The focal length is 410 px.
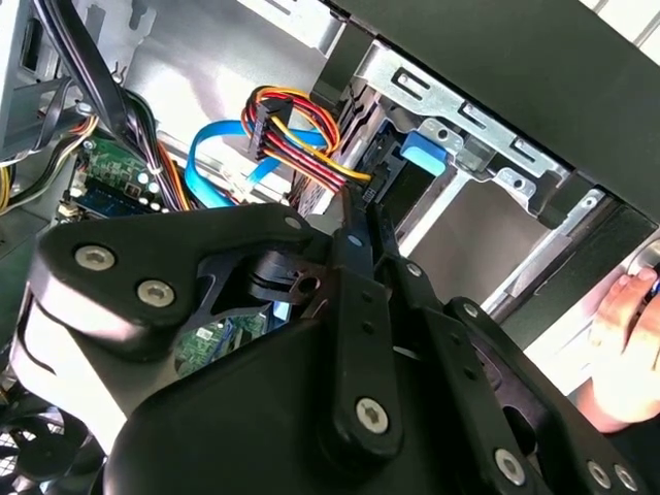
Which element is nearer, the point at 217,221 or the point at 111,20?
the point at 217,221

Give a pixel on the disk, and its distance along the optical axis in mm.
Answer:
(422,155), 143 mm

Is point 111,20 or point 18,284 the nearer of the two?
point 111,20

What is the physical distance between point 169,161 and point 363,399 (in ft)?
0.711

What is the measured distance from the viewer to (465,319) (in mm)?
115

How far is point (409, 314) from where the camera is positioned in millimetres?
108

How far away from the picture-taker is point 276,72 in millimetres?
282

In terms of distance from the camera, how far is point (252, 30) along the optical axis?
0.269m

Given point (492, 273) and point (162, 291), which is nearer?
point (162, 291)

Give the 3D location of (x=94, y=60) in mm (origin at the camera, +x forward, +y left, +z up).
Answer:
(165, 96, 75)

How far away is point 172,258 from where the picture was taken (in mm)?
82

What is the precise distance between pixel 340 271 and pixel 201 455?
5.4 cm

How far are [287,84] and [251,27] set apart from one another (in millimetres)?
42

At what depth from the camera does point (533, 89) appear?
0.122 m

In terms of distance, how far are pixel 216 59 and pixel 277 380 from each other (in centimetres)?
26.3

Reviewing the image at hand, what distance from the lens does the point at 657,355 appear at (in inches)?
12.87

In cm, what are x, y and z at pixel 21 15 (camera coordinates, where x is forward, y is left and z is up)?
(12.5, 9.5, 7.1)

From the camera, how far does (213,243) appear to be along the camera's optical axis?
0.092 m
